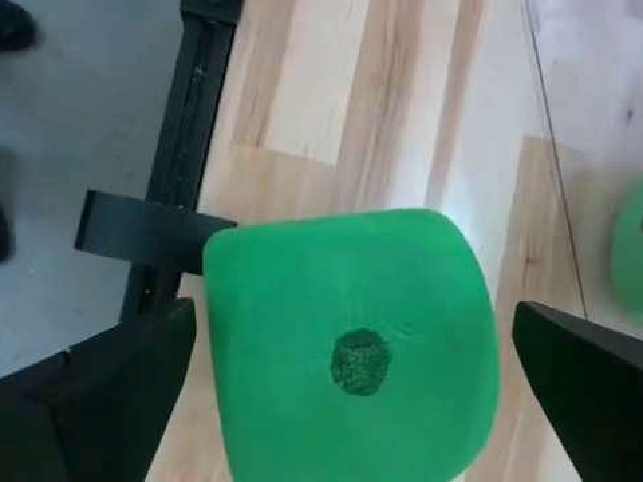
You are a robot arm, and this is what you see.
- How far away from the viewer does pixel column 517, row 462 sit?
- About 20.2 cm.
- For this image, determine the depth of pixel column 137, row 119.
- 95.3 cm, roughly.
- Looking at this photo, is pixel column 249, row 99 or pixel column 407, row 222 farther from where the picture was taken?
- Pixel column 249, row 99 sits farther back.
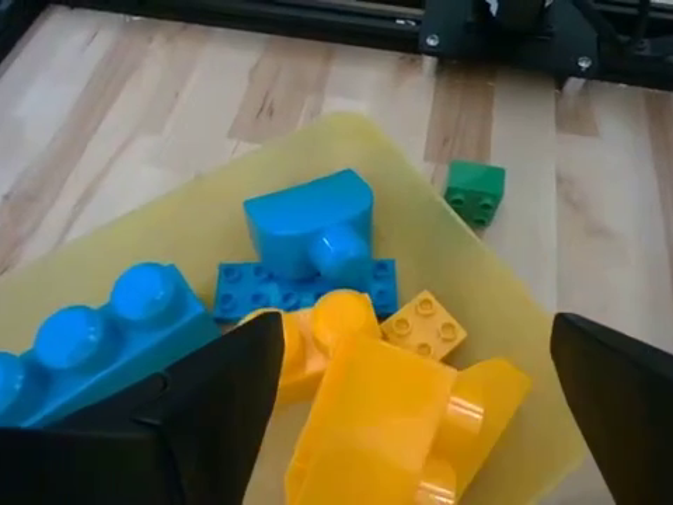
- How far away from the viewer does pixel column 320, row 129 sit?
- About 23.4 cm.
- For this image, determine the depth of pixel column 265, row 197.
- 23.8 cm, roughly.
- Looking at this photo, is pixel column 178, row 425 or pixel column 281, row 213 farther from where the picture was taken?
- Pixel column 281, row 213 sits farther back.
